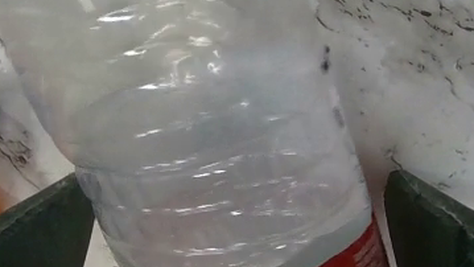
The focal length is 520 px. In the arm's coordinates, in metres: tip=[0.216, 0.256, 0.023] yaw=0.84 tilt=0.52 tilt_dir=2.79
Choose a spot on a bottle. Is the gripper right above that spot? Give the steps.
Bottle: pixel (153, 13)
Where the gripper would land: (238, 184)
Error right in the picture: about -0.016 m
Error up in the picture: about 0.051 m
Picture right, in the arm's axes = (cos(yaw), sin(yaw)) = (cos(0.84), sin(0.84)) = (0.667, 0.745)
Picture up, in the arm's axes = (-sin(yaw), cos(yaw)) = (-0.745, 0.667)
Move = error right * picture right + error up * picture up = -0.016 * (0.667, 0.745) + 0.051 * (-0.745, 0.667) = (-0.049, 0.022) m
Goal = tip + move = (0.216, 0.256) + (-0.049, 0.022) = (0.167, 0.278) m
Length of the move = sqrt((-0.049)^2 + 0.022^2) = 0.054 m
Lined up (within 0.02 m)? 0.054 >= 0.02, so no
